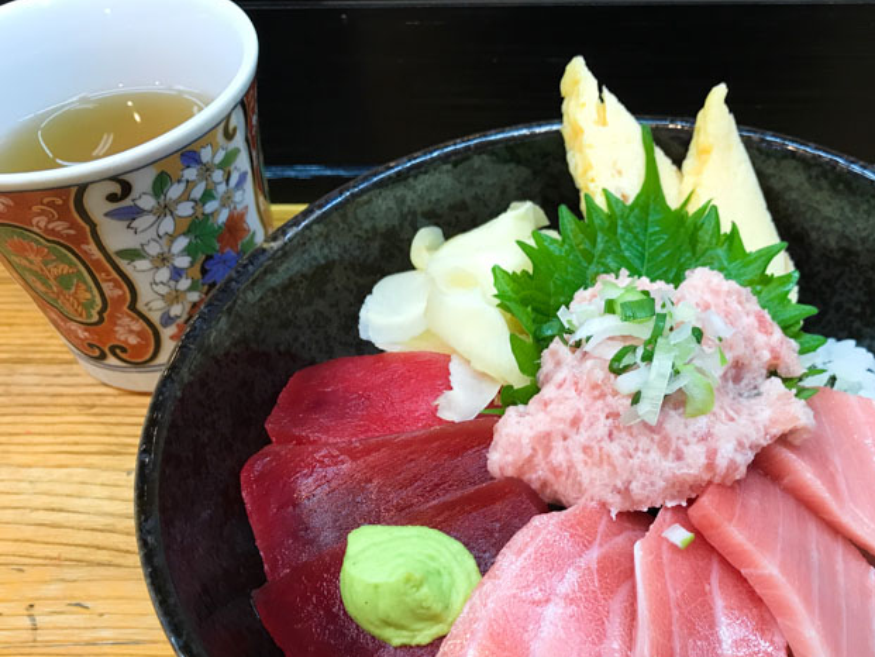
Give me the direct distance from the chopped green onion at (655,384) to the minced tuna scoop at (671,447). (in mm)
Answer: 13
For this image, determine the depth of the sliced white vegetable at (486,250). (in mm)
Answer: 320
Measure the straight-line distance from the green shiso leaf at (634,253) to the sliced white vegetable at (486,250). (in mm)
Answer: 34
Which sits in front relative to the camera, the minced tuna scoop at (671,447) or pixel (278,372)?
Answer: minced tuna scoop at (671,447)
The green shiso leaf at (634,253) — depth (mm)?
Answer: 310
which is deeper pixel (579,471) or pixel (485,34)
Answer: pixel (485,34)
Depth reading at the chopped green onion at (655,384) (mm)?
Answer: 272
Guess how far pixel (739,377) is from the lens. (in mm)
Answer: 287
